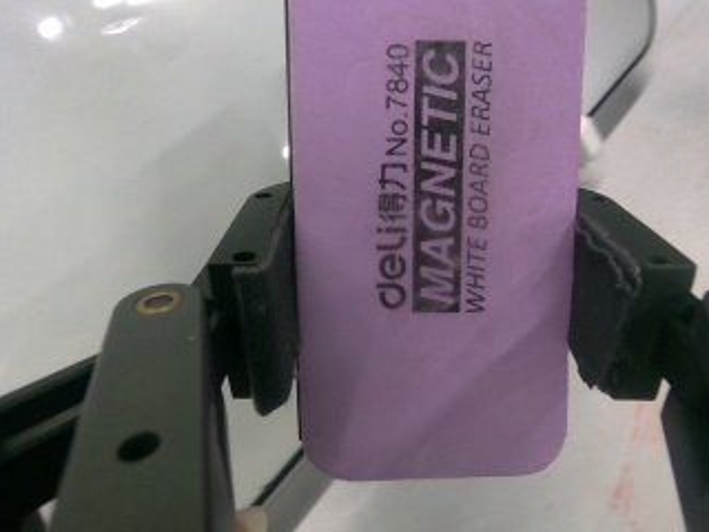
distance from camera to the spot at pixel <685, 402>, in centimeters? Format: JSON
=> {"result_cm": 7.2}
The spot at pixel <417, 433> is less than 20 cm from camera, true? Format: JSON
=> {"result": true}
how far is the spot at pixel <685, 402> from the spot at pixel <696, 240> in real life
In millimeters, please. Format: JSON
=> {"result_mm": 180}
